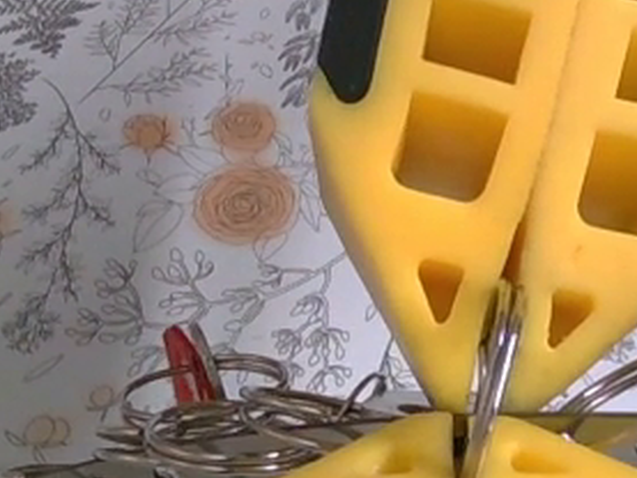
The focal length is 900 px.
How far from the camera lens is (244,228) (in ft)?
1.15

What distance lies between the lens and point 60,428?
305mm

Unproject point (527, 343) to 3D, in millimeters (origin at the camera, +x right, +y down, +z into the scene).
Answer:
(22, 11, 92)

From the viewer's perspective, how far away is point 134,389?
0.31 metres

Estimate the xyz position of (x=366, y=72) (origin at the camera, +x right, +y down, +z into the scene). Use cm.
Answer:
(0.5, -1.7, 9.2)

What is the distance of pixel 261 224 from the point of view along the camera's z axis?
35.1 cm

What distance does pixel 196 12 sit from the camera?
42.5 cm

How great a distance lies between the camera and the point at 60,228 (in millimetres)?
351

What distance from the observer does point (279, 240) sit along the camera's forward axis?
0.35m

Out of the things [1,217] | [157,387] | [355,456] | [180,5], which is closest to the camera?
[355,456]

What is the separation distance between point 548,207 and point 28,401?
0.836 feet

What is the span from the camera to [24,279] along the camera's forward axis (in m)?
0.34

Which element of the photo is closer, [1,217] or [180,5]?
[1,217]

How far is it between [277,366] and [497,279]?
0.731ft

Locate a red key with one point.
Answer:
(185, 357)

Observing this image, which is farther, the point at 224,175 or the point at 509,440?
the point at 224,175

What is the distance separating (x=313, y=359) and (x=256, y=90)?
0.13 meters
